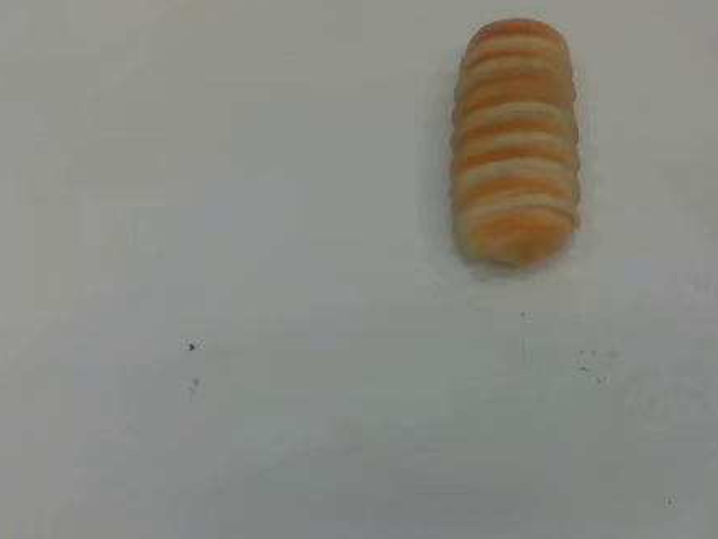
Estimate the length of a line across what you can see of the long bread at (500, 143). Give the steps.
Physical size ≈ 6.4 cm
Edge pixels: (451, 143), (577, 143)
Size in pixels = 577 - 451 = 126 px
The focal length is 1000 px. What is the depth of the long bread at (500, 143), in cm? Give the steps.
Depth = focal length × physical size / size in pixels = 1000 × 6.4 / 126 = 50.8 cm
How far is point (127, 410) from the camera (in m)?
0.492
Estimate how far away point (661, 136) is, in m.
0.543
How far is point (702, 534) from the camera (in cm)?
44.2
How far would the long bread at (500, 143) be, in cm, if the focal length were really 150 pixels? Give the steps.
Depth = focal length × physical size / size in pixels = 150 × 6.4 / 126 = 7.6 cm
